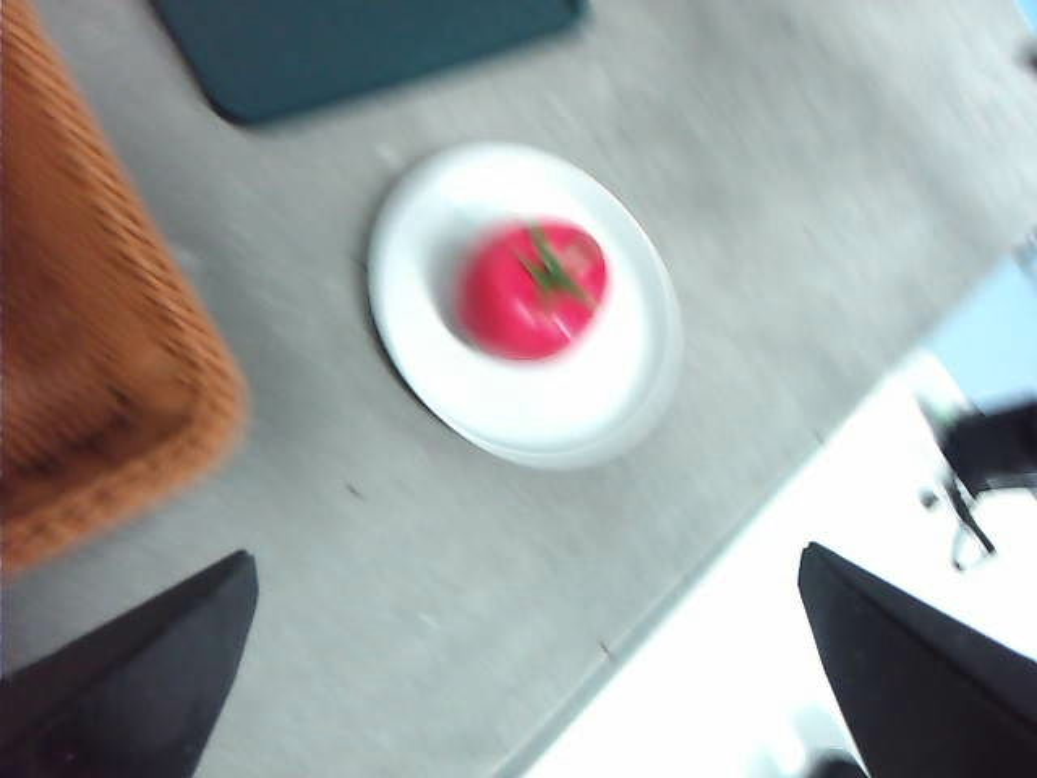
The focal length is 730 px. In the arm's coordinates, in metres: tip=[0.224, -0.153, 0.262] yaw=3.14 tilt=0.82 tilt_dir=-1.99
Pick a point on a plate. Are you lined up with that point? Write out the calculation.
Plate: pixel (624, 407)
Going straight down, the gripper lands at: (321, 641)
Gap right in the image ≈ 0.159 m
Gap up in the image ≈ 0.130 m
Image right, in the arm's axes = (cos(yaw), sin(yaw)) = (cos(3.14), sin(3.14)) = (-1.000, 0.002)
Image up, in the arm's axes = (-sin(yaw), cos(yaw)) = (-0.002, -1.000)
Move = gap right × image right + gap up × image up = 0.159 × (-1.000, 0.002) + 0.130 × (-0.002, -1.000) = (-0.159, -0.130) m
New position = tip + move = (0.224, -0.153) + (-0.159, -0.130) = (0.065, -0.283) m
Length of the move = √((-0.159)² + (-0.130)²) = 0.205 m
Lined up (within 0.02 m)? 0.205 ≥ 0.02, so no
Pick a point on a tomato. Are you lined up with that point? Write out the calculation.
Tomato: pixel (533, 292)
Going straight down, the gripper lands at: (321, 641)
Gap right in the image ≈ 0.077 m
Gap up in the image ≈ 0.158 m
Image right, in the arm's axes = (cos(yaw), sin(yaw)) = (cos(3.14), sin(3.14)) = (-1.000, 0.002)
Image up, in the arm's axes = (-sin(yaw), cos(yaw)) = (-0.002, -1.000)
Move = gap right × image right + gap up × image up = 0.077 × (-1.000, 0.002) + 0.158 × (-0.002, -1.000) = (-0.077, -0.158) m
New position = tip + move = (0.224, -0.153) + (-0.077, -0.158) = (0.147, -0.311) m
Length of the move = √((-0.077)² + (-0.158)²) = 0.176 m
Lined up (within 0.02 m)? 0.176 ≥ 0.02, so no
